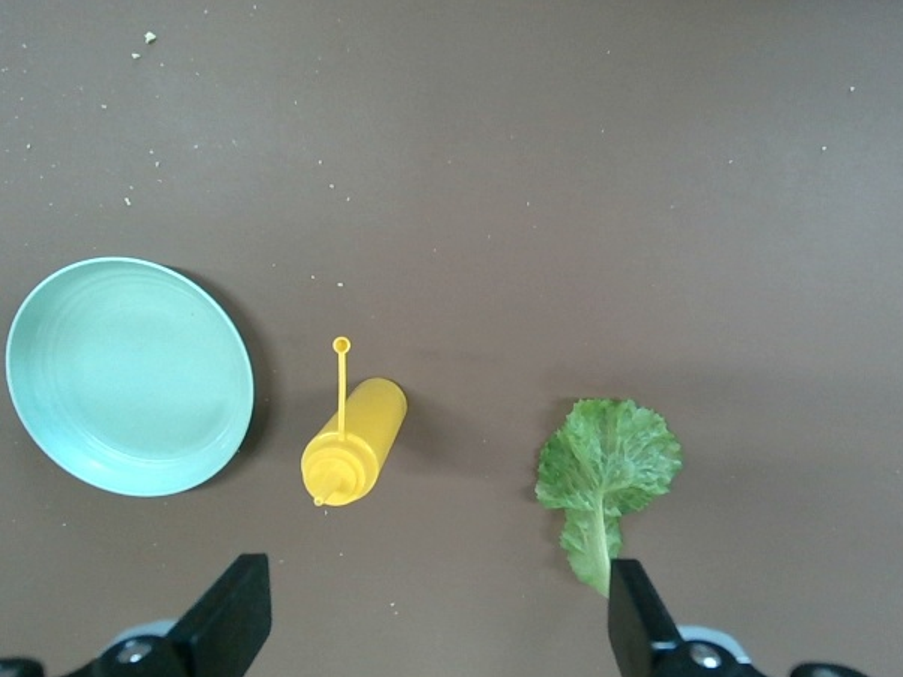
Prompt: For an observer opposite the camera and looking at it, does the yellow bottle at pixel [345, 459] appear to the left of the lettuce leaf?
Response: no

Prompt: Which way does the lettuce leaf slide in the picture if it's pulled away from the yellow bottle at pixel [345, 459], left or right?
Response: right

